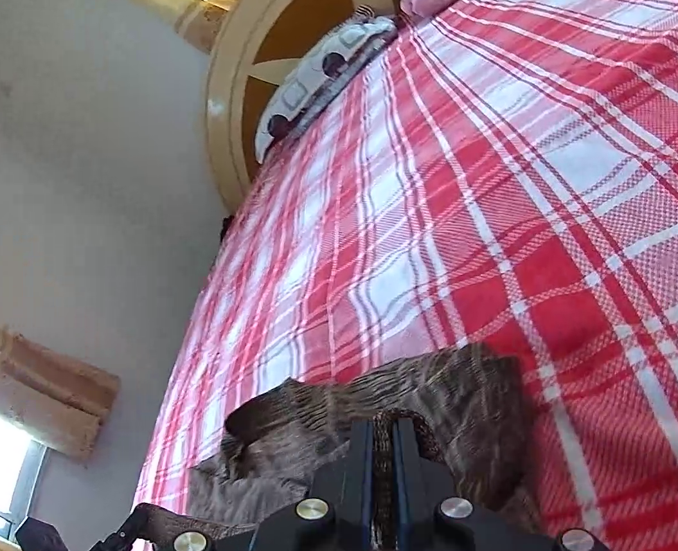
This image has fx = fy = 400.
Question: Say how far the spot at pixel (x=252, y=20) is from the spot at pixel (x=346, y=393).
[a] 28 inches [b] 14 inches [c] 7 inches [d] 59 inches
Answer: [d]

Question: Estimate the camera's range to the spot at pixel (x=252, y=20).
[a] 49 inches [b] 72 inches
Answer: [a]

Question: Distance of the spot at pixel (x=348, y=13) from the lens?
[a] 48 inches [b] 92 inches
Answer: [a]

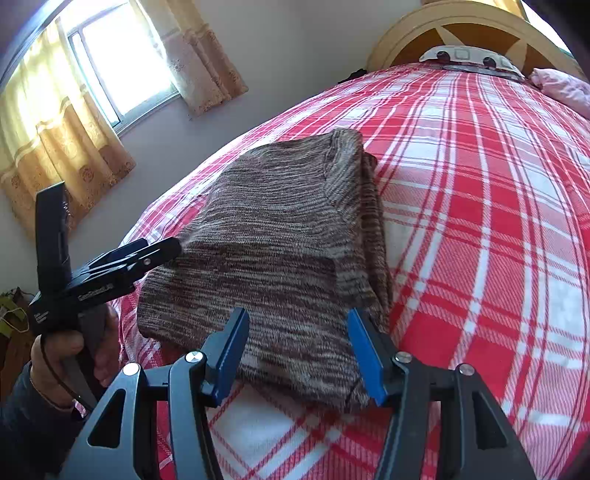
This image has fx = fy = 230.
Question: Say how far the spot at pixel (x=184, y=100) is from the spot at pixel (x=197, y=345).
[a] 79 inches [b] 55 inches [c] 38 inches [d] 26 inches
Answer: [b]

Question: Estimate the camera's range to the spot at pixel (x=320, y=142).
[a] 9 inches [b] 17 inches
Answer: [a]

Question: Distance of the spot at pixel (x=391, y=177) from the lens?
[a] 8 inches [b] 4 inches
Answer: [a]

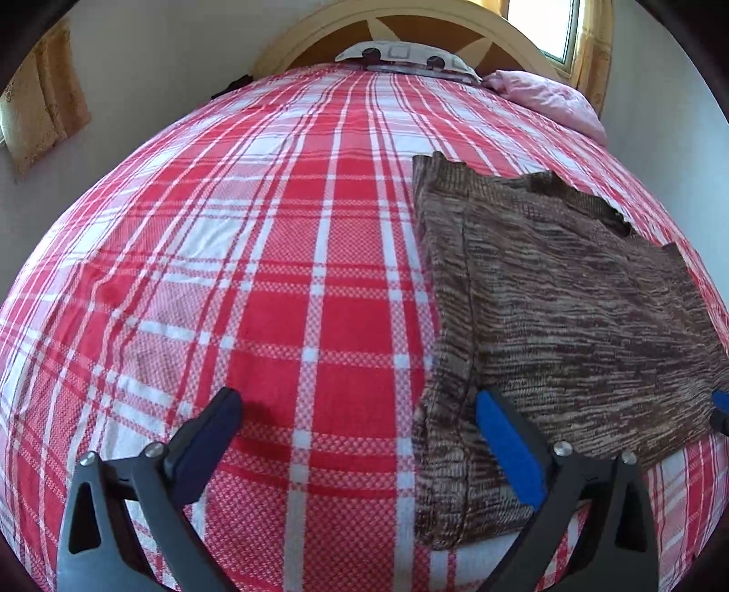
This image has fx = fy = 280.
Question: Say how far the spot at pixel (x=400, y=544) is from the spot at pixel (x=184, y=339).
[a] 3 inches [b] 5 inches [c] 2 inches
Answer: [b]

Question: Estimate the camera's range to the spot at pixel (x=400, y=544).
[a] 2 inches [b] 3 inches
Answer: [b]

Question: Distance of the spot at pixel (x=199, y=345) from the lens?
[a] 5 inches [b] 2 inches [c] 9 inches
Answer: [a]

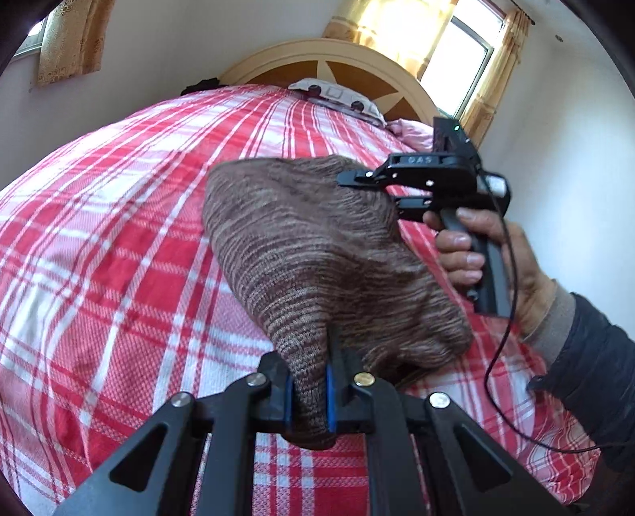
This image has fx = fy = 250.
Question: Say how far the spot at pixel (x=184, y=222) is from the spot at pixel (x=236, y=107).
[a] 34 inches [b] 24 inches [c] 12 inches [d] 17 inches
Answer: [b]

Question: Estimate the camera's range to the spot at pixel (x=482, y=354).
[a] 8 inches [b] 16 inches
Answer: [a]

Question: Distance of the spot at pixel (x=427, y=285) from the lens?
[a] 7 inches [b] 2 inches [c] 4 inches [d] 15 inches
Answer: [a]

